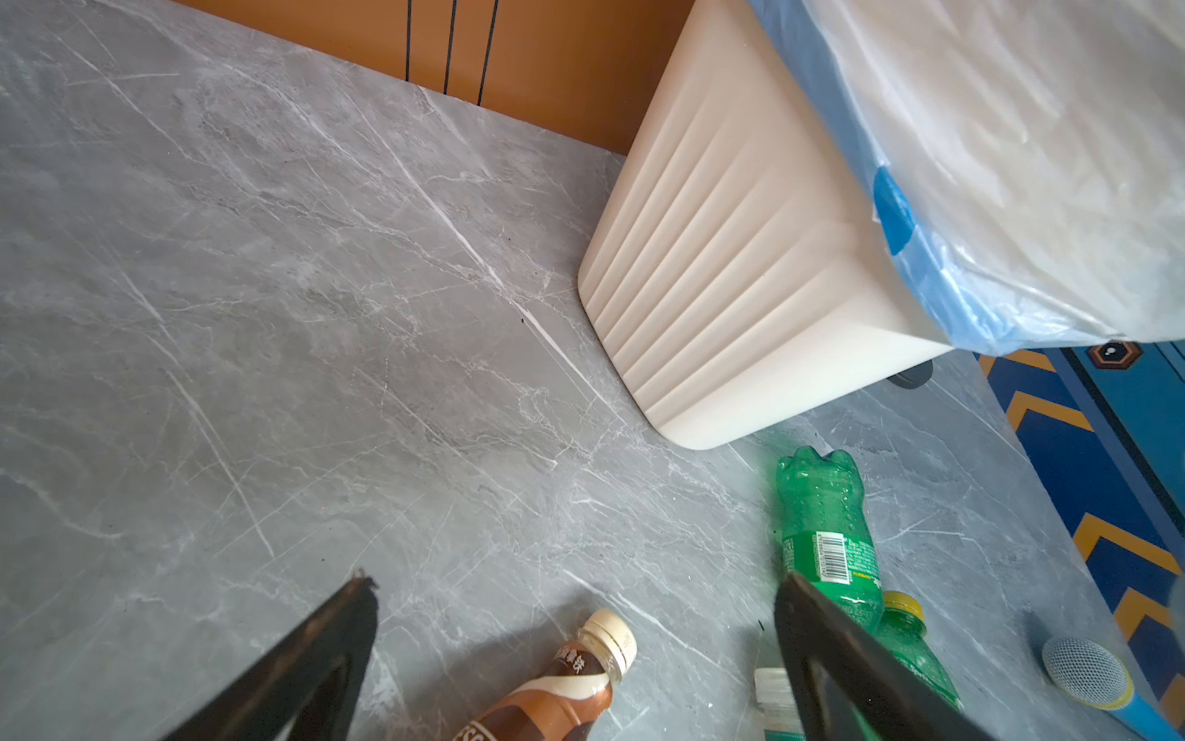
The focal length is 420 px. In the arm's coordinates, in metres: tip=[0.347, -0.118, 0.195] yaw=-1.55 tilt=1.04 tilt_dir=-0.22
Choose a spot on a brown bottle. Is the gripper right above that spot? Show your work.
Brown bottle: at (553, 708)
Where the gripper would land: (454, 618)
Offset right in the picture: about 0.046 m
Offset up in the picture: about -0.037 m
Picture right, in the arm's axes = (cos(yaw), sin(yaw)) = (cos(-1.55), sin(-1.55)) = (0.021, -1.000)
Picture up, in the arm's axes = (-sin(yaw), cos(yaw)) = (1.000, 0.021)
Move = offset right * picture right + offset up * picture up = 0.046 * (0.021, -1.000) + (-0.037) * (1.000, 0.021) = (-0.036, -0.047) m
Goal = tip + move = (0.347, -0.118) + (-0.036, -0.047) = (0.311, -0.165) m
Distance to move = sqrt((-0.036)^2 + (-0.047)^2) = 0.059 m
Lined up (within 0.02 m)? 0.059 >= 0.02, so no
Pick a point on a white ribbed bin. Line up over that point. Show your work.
White ribbed bin: at (747, 299)
Where the gripper would land: (454, 618)
Offset right in the picture: about 0.113 m
Offset up in the picture: about 0.136 m
Picture right, in the arm's axes = (cos(yaw), sin(yaw)) = (cos(-1.55), sin(-1.55)) = (0.021, -1.000)
Picture up, in the arm's axes = (-sin(yaw), cos(yaw)) = (1.000, 0.021)
Move = offset right * picture right + offset up * picture up = 0.113 * (0.021, -1.000) + 0.136 * (1.000, 0.021) = (0.138, -0.110) m
Goal = tip + move = (0.347, -0.118) + (0.138, -0.110) = (0.485, -0.228) m
Distance to move = sqrt(0.138^2 + (-0.110)^2) = 0.176 m
Lined up to begin with (within 0.02 m)? 0.176 >= 0.02, so no
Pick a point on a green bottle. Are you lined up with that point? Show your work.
Green bottle: at (829, 551)
Where the gripper would land: (454, 618)
Offset right in the picture: about 0.246 m
Offset up in the picture: about 0.036 m
Picture right, in the arm's axes = (cos(yaw), sin(yaw)) = (cos(-1.55), sin(-1.55)) = (0.021, -1.000)
Picture up, in the arm's axes = (-sin(yaw), cos(yaw)) = (1.000, 0.021)
Move = offset right * picture right + offset up * picture up = 0.246 * (0.021, -1.000) + 0.036 * (1.000, 0.021) = (0.041, -0.245) m
Goal = tip + move = (0.347, -0.118) + (0.041, -0.245) = (0.388, -0.363) m
Distance to move = sqrt(0.041^2 + (-0.245)^2) = 0.248 m
Lined up (within 0.02 m)? 0.248 >= 0.02, so no
